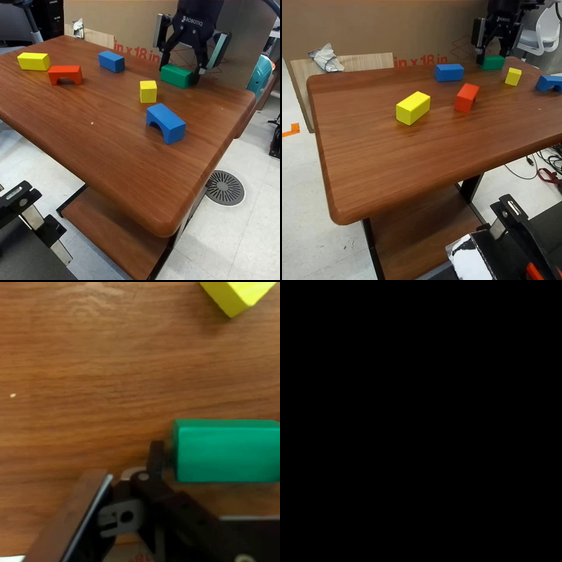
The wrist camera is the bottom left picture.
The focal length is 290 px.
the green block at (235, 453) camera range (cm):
13.5
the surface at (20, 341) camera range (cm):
16.2
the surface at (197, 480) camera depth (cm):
13.8
